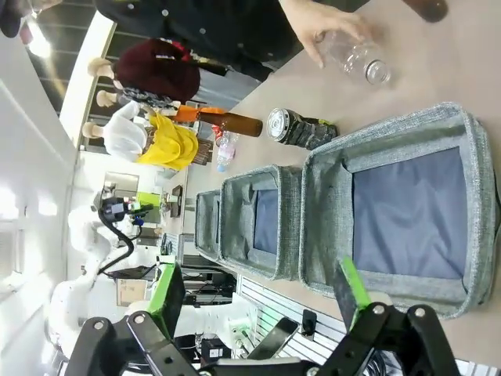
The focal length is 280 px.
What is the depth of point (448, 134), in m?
0.28
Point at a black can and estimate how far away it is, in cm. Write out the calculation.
Position in the image: (297, 128)
Edge pixels: (297, 146), (306, 117)
Size in pixels = sqrt((306 - 297)^2 + (146 - 117)^2) = 30 px
Physical size: about 5.2 cm
Depth = focal length * physical size / size in pixels = 280 * 5.2 / 30 = 48.5 cm
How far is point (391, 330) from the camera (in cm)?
9.5
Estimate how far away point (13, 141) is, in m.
2.16
